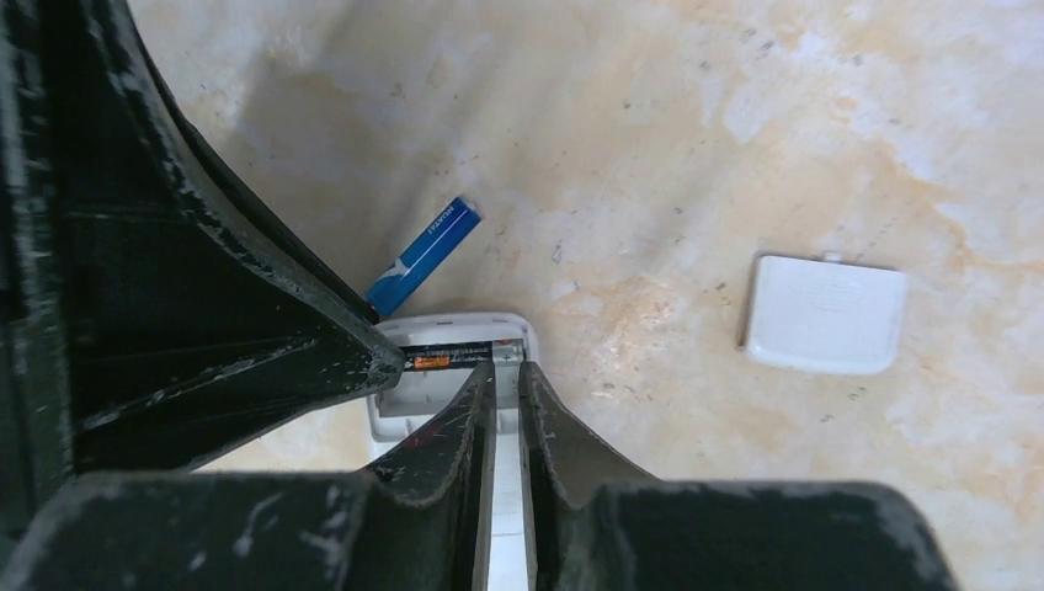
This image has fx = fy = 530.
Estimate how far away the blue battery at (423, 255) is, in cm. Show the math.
True size ≈ 4.2 cm
Edges: (374, 307), (471, 206)
Size in pixels = sqrt((471 - 374)^2 + (307 - 206)^2) = 140 px
Depth = focal length * true size / size in pixels = 530 * 4.2 / 140 = 15.9 cm
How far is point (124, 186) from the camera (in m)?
0.076
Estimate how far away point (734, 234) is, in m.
0.169
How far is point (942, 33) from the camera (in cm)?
15.9
